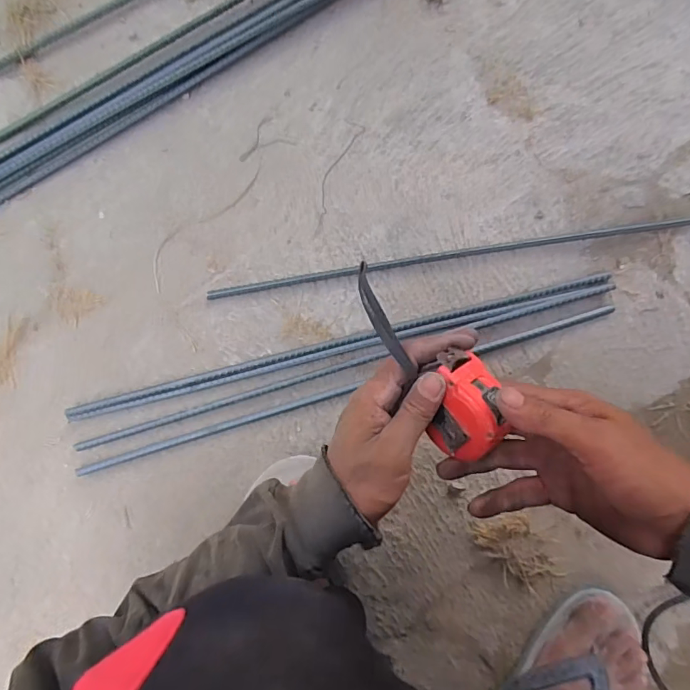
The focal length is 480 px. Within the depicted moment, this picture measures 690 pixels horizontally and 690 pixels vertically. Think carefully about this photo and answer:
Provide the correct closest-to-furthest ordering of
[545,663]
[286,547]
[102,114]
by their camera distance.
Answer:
1. [286,547]
2. [545,663]
3. [102,114]

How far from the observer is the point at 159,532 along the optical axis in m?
0.509

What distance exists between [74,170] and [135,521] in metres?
0.395

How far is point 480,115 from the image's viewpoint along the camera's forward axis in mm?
552

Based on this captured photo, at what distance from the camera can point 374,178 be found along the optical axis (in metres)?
0.542

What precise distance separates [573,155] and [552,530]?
419 mm

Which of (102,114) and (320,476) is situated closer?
(320,476)

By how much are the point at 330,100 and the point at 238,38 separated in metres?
0.132

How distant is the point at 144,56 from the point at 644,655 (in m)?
0.842

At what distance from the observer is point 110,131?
540 millimetres

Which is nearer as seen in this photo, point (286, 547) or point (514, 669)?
point (286, 547)

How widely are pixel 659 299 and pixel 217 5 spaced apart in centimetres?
61.2

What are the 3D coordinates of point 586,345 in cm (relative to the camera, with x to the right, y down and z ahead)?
(26.9, 0.0, 53.0)

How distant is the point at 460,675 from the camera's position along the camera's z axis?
499 mm

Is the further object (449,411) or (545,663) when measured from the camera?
(545,663)

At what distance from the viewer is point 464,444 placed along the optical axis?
1.063 ft

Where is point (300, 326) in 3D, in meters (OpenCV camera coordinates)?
(-0.050, -0.020, 0.526)

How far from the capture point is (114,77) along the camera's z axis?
0.546 metres

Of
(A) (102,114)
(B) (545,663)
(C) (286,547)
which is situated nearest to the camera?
(C) (286,547)

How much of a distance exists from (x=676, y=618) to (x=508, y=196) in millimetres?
494

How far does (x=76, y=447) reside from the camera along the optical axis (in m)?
0.512

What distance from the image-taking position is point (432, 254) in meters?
0.536

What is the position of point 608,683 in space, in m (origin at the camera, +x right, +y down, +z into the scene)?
(0.255, 0.328, 0.461)
